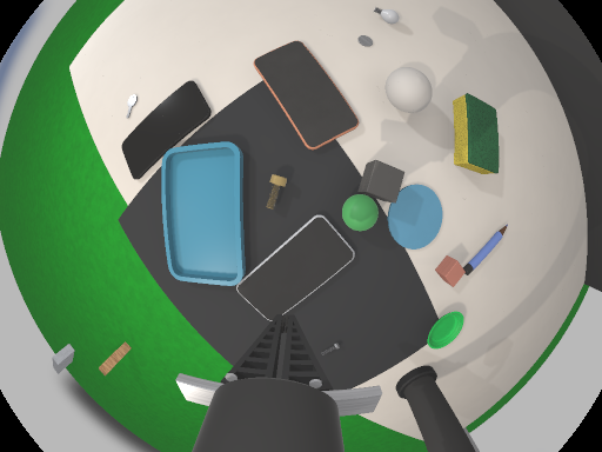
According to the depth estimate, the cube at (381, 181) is 21.8 centimeters from the camera.
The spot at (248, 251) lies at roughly 27.1 centimeters from the camera.
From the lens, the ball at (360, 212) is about 22.0 centimeters away.
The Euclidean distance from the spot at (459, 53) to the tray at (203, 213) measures 50.4 centimeters.
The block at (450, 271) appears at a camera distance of 24.5 centimeters.
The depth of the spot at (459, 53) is 21.3 centimeters.
